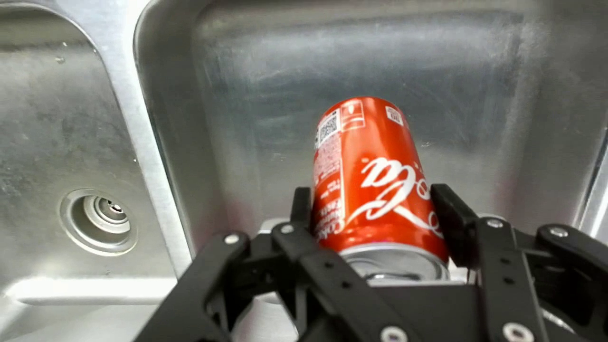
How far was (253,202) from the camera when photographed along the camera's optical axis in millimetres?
448

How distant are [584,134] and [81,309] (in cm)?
65.6

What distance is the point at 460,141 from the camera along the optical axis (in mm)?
393

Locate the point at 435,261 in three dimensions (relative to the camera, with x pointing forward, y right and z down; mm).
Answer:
(123, 46, 32)

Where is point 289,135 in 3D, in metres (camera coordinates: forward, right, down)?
(0.404, -0.019, -0.041)

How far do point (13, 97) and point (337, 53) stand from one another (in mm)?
378

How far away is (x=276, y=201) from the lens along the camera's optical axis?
447 mm

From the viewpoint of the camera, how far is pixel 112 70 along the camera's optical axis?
25.7 cm

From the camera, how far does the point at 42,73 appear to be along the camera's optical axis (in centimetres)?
39.1

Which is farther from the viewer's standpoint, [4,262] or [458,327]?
[4,262]

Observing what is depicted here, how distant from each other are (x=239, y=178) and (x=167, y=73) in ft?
0.554

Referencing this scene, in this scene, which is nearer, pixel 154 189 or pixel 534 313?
pixel 534 313

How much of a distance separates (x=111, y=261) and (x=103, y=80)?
0.929ft

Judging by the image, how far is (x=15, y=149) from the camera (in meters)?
0.443

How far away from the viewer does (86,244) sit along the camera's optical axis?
51.9 centimetres

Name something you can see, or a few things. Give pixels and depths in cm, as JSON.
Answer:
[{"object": "Coca Cola can", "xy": [375, 176], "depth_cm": 13.7}]

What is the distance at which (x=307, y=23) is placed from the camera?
34.3 cm

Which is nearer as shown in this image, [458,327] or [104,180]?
[458,327]
